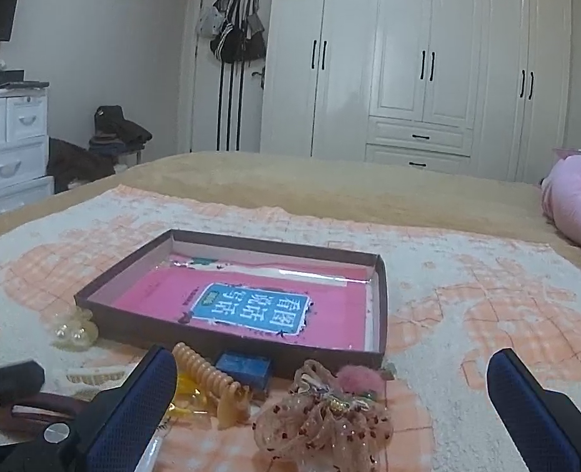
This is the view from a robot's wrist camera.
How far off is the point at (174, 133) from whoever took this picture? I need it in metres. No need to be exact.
About 3.5 meters
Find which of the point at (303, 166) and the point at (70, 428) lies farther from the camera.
The point at (303, 166)
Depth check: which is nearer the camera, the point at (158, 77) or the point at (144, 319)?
The point at (144, 319)
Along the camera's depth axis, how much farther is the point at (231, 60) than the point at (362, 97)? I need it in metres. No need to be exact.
About 0.6 meters
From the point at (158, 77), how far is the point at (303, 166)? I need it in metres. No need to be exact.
About 2.2 meters
